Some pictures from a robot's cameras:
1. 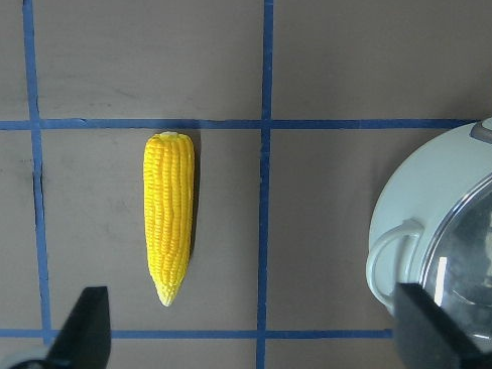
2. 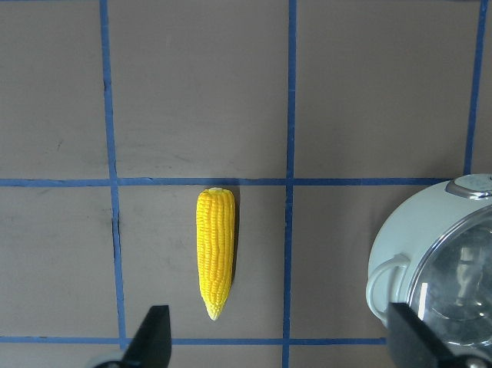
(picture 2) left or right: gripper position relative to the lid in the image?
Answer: Left.
